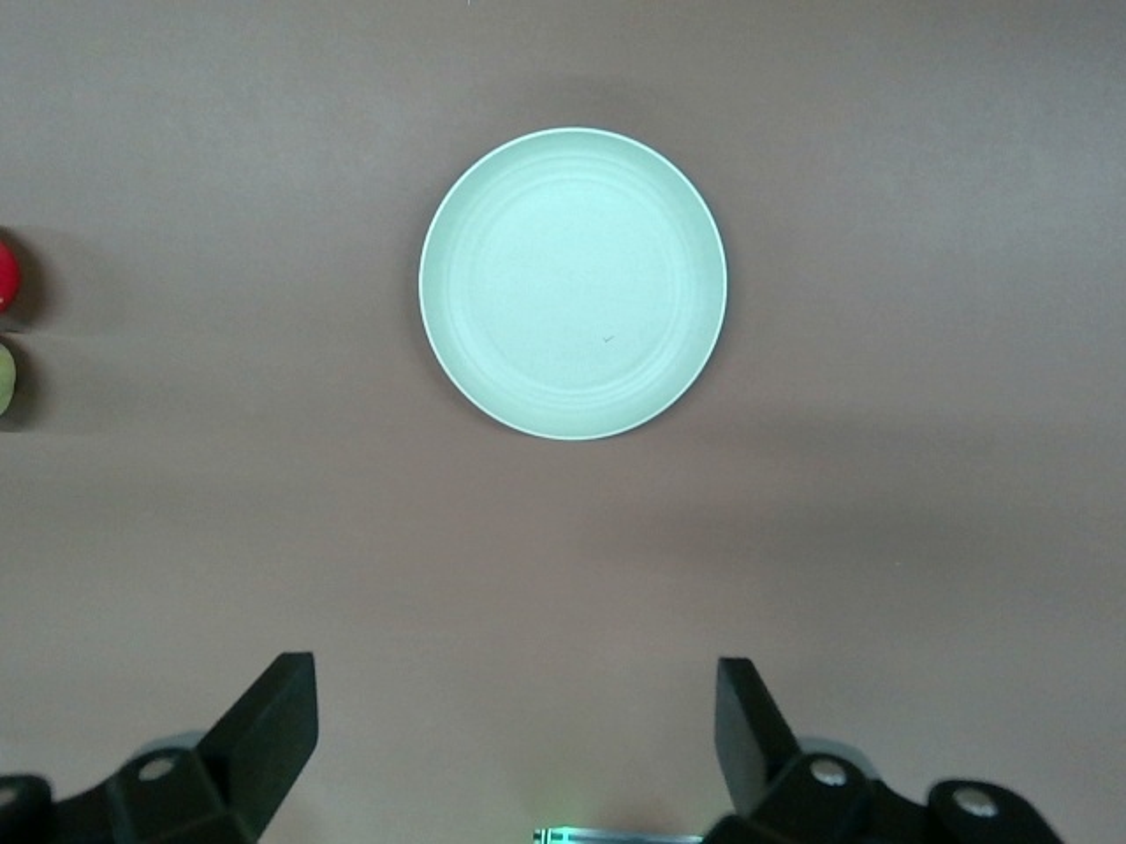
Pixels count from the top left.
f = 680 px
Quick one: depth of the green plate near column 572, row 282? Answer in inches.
Estimated at 20.2 in.

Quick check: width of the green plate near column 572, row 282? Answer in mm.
Looks like 229 mm.

